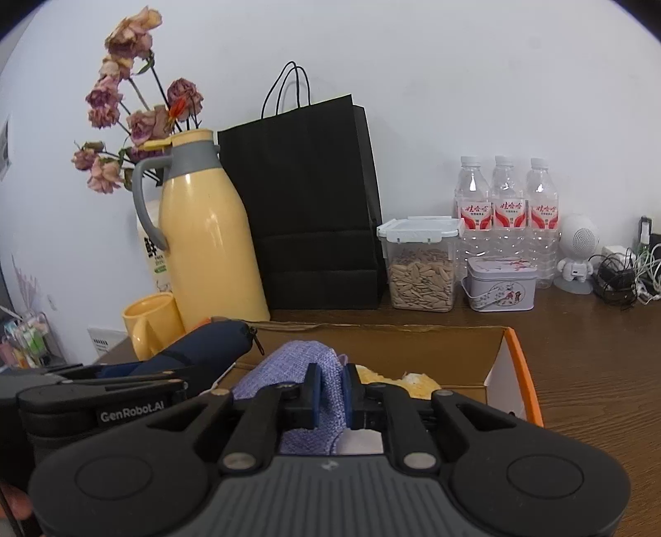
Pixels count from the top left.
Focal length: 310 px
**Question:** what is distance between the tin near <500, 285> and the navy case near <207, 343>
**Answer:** About 38.3 cm.

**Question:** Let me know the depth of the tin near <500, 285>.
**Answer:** That's 39.3 cm.

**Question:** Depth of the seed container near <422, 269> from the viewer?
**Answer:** About 41.9 cm from the camera.

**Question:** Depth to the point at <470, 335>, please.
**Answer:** About 25.1 cm from the camera.

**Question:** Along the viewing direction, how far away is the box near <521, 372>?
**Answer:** 18.4 cm or so.

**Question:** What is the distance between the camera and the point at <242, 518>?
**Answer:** Roughly 3.9 cm from the viewpoint.

